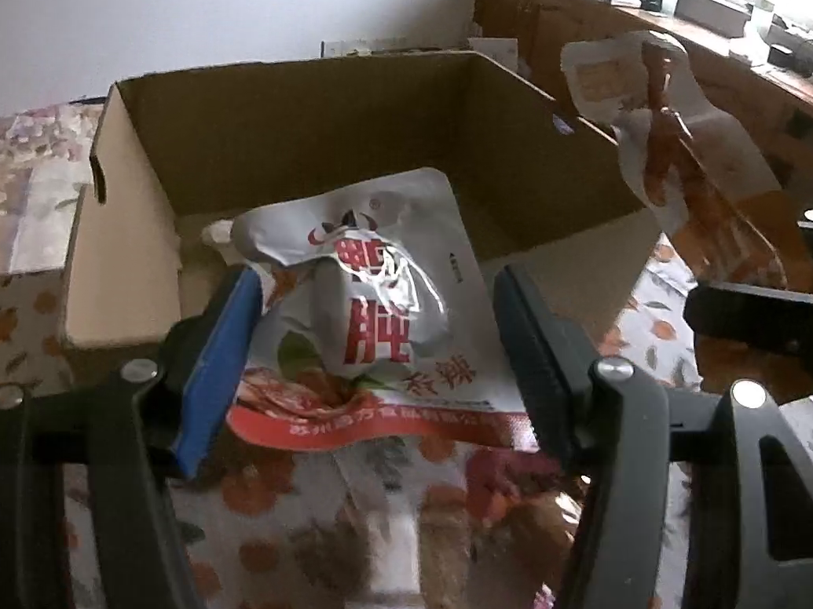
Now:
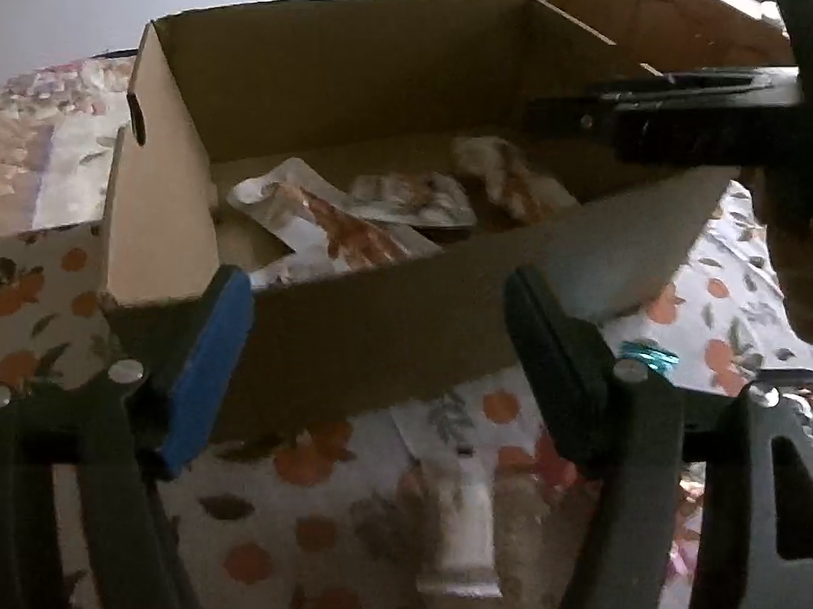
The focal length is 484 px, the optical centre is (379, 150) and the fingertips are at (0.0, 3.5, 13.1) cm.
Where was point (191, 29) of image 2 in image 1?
[152, 91]
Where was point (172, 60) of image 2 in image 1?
[135, 119]
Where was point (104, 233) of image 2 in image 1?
[65, 282]
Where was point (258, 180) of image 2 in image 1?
[227, 222]
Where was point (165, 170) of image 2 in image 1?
[126, 222]
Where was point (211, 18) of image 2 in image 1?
[171, 80]
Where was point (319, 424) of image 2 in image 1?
[264, 459]
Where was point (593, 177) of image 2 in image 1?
[532, 224]
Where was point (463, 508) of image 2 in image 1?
[390, 538]
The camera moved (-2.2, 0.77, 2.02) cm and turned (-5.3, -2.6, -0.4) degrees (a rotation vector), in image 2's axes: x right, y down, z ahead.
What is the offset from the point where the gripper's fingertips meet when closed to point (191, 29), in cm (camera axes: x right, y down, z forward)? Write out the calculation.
Match in image 1: (152, 91)
Lens distortion: too large to triangulate
Depth by eye ≈ 30.7 cm
Right of the camera ≈ -12.9 cm
Down from the camera ≈ -8.3 cm
From the fingertips = (right, down, depth) - fingertips = (-12.9, -8.3, 30.7) - (0.0, 3.5, 13.1) = (-12.9, -11.8, 17.6) cm
Between the fingers? no
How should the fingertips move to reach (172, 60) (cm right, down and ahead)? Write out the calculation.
Match in image 1: (135, 119)
Lens distortion: too large to triangulate
Depth by eye ≈ 31.3 cm
Right of the camera ≈ -14.5 cm
Down from the camera ≈ -6.4 cm
From the fingertips = (right, down, depth) - fingertips = (-14.5, -6.4, 31.3) - (0.0, 3.5, 13.1) = (-14.5, -9.9, 18.2) cm
Between the fingers? no
